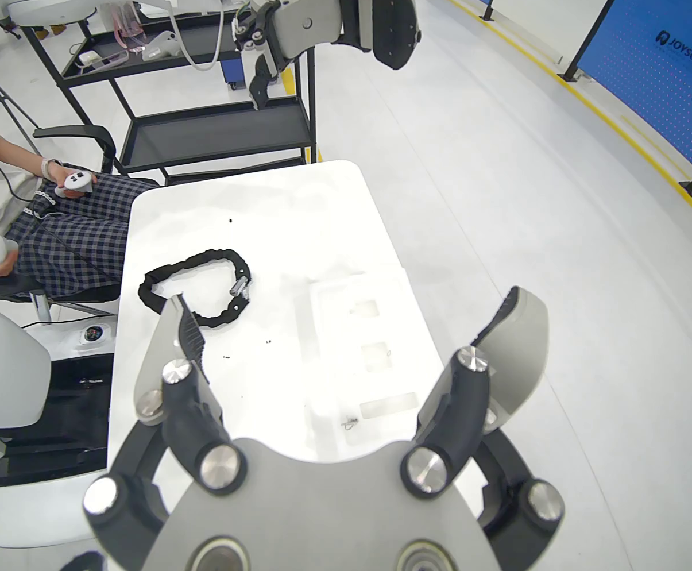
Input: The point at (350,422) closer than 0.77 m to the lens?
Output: Yes
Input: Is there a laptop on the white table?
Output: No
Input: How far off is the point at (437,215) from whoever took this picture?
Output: Approximately 1.53 m
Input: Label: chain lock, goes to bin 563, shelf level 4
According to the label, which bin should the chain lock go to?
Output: Bin 563
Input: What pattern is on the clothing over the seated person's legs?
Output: Checked plaid
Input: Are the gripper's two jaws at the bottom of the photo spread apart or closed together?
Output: Spread apart
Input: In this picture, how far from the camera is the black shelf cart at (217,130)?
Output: Approximately 1.11 m
